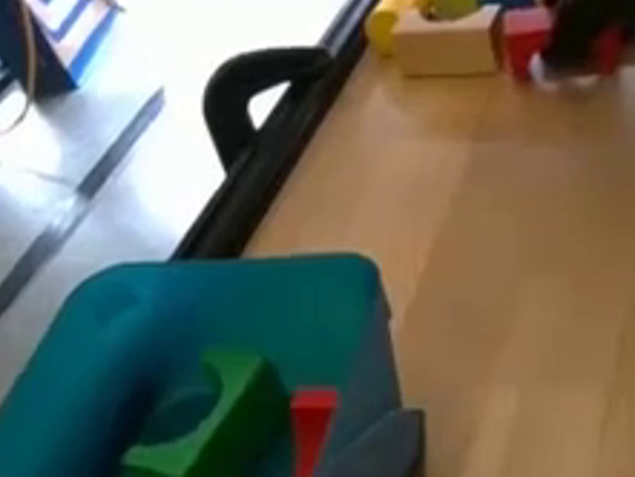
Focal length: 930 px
The range from the camera to the teal bin at column 127, row 363 is 382mm.
Between the point at column 429, row 400 and the point at column 237, row 168, the more distant from the lens is the point at column 237, row 168.
The picture puts the point at column 145, row 475 at a depth of 334mm.
The point at column 165, row 1 and the teal bin at column 127, row 363 sit about 3077mm from each other.
Relative to the camera, the point at column 130, row 306 sits at a depth of 376mm.
Of the point at column 231, row 110 and the point at column 495, row 395, the one with the larger depth is the point at column 231, row 110.
Judging by eye, the point at column 165, row 1 is 3309mm from the camera.
A string stretched from the point at column 429, row 400 to the point at column 231, row 110 would measure 254mm.
